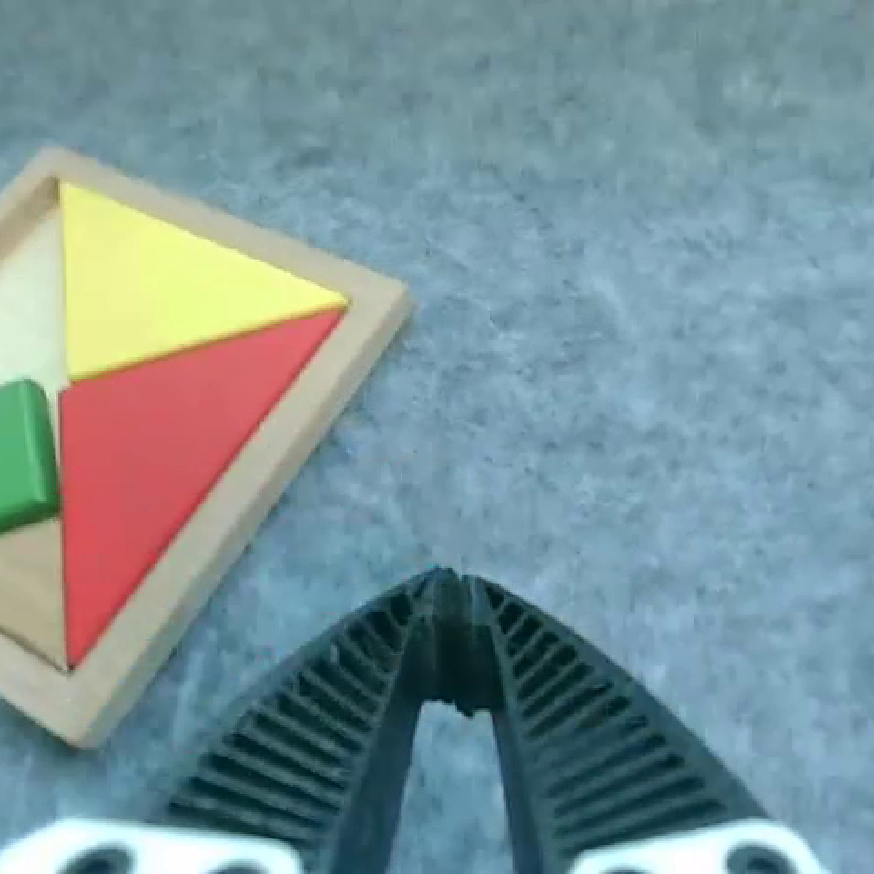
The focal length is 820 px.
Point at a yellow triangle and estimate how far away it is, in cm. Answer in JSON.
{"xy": [155, 290], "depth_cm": 20.3}
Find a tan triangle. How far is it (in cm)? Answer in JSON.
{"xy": [2, 578], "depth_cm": 17.3}
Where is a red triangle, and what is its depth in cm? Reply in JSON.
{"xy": [152, 432], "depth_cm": 18.4}
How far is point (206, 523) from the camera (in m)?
0.173
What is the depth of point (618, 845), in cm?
7.6
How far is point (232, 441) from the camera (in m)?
0.182
